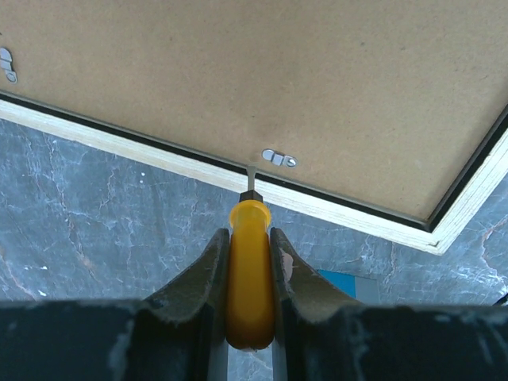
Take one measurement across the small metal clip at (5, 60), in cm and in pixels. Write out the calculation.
Actual size ≈ 2.1 cm
Edge pixels: (2, 48), (11, 82)
Apparent size = √((11 − 2)² + (82 − 48)²) = 35 px
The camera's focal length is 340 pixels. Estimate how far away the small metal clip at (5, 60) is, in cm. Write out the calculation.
Distance from the camera = focal length × actual size ÷ apparent size = 340 × 2.1 ÷ 35 = 20.4 cm
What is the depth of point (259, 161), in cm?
22.4
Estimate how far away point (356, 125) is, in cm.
19.8
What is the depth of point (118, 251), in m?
0.317
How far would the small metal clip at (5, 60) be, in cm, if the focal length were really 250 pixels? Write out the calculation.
Distance from the camera = focal length × actual size ÷ apparent size = 250 × 2.1 ÷ 35 = 15.0 cm
